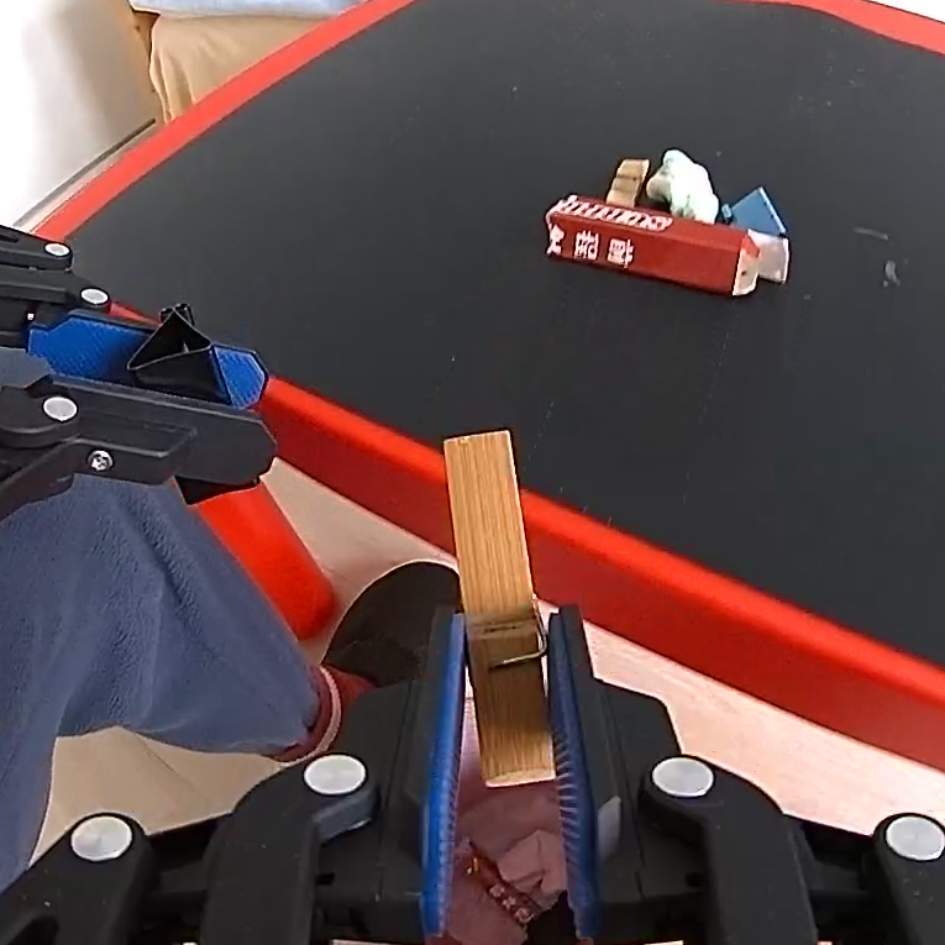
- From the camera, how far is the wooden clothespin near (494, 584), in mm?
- 123 mm
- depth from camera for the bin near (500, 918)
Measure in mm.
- 514 mm
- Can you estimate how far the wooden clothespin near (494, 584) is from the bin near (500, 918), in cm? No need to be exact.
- 52 cm
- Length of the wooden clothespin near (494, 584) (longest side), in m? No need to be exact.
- 0.06 m
